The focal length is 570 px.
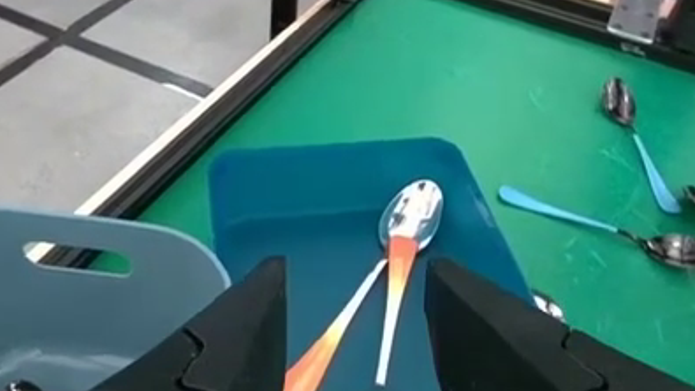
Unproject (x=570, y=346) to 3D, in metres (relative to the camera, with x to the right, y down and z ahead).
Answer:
(0.027, 0.018, 0.073)

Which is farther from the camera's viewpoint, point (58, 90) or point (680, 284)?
point (58, 90)

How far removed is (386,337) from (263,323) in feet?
1.009

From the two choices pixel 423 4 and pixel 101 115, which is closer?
pixel 423 4

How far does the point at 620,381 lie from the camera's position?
64 millimetres

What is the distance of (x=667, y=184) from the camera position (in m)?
0.524

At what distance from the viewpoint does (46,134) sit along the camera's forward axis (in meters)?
1.567

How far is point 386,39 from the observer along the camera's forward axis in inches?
25.02

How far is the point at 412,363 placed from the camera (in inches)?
14.39

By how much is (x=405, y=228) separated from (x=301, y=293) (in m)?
0.091

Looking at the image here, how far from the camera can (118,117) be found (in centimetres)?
165.5

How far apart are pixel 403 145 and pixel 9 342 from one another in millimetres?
291

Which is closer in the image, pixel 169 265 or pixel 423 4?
pixel 169 265

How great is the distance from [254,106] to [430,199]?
0.659 ft

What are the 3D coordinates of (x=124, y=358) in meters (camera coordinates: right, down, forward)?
(-0.130, 0.095, 0.324)

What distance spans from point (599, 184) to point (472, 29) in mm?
251

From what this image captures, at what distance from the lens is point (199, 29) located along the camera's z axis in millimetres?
2006

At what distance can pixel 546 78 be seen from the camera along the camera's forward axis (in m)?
0.617

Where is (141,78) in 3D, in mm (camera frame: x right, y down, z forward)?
(-667, -378, 1787)

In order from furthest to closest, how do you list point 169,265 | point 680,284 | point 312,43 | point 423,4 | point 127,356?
point 423,4, point 312,43, point 680,284, point 127,356, point 169,265

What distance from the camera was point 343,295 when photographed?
40.0cm

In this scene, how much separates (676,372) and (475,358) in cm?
38.0

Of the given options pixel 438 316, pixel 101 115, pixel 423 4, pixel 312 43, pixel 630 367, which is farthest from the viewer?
pixel 101 115
